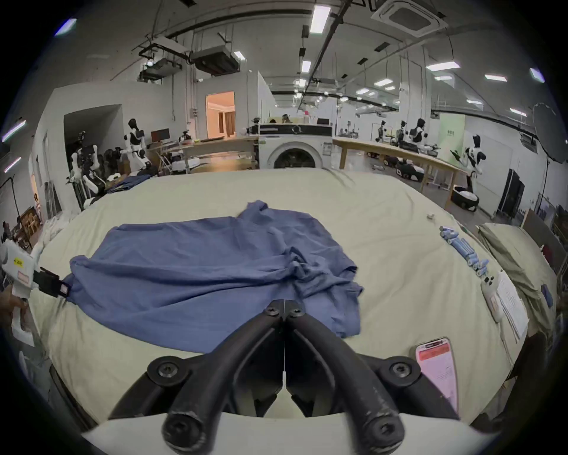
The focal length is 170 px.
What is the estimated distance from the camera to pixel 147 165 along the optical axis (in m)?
2.668

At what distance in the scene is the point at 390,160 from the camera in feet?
13.301

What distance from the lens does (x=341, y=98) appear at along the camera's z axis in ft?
18.867

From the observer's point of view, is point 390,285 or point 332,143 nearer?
point 390,285

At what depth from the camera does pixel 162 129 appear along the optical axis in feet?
12.886

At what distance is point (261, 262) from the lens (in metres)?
0.288

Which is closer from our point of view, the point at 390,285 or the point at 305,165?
the point at 390,285

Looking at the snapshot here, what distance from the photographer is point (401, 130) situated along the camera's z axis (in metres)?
3.610

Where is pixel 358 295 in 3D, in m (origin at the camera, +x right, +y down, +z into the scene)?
(0.114, 0.105, 0.229)

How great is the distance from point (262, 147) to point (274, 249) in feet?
3.755

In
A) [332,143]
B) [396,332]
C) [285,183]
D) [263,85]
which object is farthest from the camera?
[263,85]

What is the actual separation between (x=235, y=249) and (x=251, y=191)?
33.5cm

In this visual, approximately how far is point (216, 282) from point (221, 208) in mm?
289

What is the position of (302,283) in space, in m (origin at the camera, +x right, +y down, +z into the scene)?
(0.027, 0.082, 0.235)

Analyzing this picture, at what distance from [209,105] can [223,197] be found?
6863mm

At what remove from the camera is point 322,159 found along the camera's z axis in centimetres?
127.7

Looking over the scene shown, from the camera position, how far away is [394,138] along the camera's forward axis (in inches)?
175.27

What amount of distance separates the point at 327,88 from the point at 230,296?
888.1 centimetres

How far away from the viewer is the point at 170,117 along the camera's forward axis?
13.391 ft

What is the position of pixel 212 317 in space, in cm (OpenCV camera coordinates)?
(-10.0, 12.6, 20.0)

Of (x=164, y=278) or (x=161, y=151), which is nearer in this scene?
(x=164, y=278)

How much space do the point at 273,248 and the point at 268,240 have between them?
0.085 ft

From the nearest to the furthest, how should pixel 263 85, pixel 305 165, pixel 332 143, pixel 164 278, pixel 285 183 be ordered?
pixel 164 278, pixel 285 183, pixel 332 143, pixel 305 165, pixel 263 85
